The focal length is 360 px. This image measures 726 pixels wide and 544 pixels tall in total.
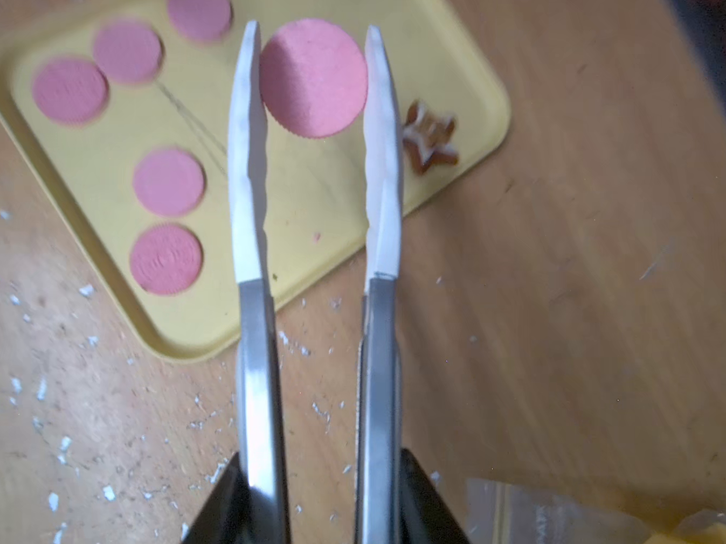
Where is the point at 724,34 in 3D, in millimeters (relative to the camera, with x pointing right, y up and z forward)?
(331, 208, 382)

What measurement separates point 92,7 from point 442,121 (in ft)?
0.817

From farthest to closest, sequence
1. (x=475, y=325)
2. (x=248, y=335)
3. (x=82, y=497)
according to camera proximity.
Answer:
(x=475, y=325) → (x=82, y=497) → (x=248, y=335)

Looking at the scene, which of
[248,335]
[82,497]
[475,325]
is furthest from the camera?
[475,325]

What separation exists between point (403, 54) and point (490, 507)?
0.313 metres

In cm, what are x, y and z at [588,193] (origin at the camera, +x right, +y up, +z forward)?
(18.1, 6.1, 32.4)

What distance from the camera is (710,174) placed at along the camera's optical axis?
367 mm

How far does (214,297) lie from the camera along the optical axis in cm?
22.2

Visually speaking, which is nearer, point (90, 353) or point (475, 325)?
point (90, 353)

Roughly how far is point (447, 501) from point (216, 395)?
168 mm

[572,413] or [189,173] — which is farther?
[572,413]

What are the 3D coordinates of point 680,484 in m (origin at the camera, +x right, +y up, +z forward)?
(0.238, -0.151, 0.316)

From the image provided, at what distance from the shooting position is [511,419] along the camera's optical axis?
0.915 ft

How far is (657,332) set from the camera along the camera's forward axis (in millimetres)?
328

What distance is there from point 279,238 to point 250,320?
0.535 ft

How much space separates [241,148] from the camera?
0.098m

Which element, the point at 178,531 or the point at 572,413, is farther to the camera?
the point at 572,413

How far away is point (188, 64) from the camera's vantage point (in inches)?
9.11

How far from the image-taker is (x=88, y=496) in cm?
19.2

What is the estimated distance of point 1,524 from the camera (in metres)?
0.177

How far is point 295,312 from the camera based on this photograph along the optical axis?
9.43 inches

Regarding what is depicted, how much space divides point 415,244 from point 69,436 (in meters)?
0.248

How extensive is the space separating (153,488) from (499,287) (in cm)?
26.4
